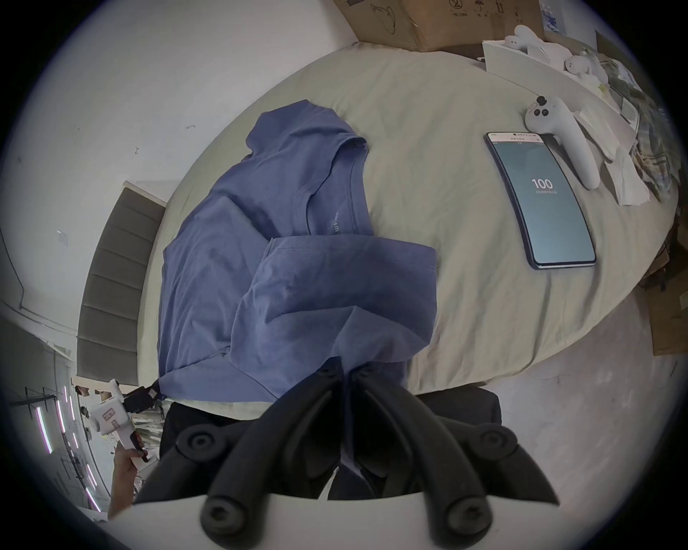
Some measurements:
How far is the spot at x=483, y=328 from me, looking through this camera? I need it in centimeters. ~12.3 cm
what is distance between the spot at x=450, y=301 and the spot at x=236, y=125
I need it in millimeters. ~961 mm
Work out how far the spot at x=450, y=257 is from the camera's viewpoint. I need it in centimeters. ~14.7 cm
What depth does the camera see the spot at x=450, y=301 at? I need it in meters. ~0.139 m
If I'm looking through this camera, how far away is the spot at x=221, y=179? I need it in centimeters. ~36.7 cm
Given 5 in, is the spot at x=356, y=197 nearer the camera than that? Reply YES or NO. NO
